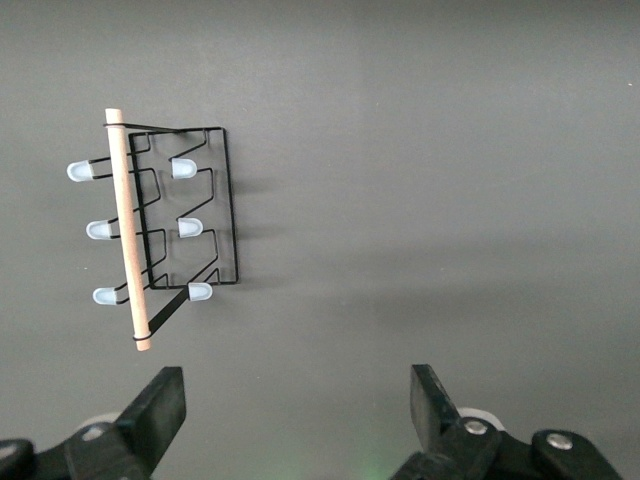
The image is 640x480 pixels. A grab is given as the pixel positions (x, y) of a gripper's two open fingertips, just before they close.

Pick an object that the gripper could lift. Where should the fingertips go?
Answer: [[90, 152], [100, 189]]

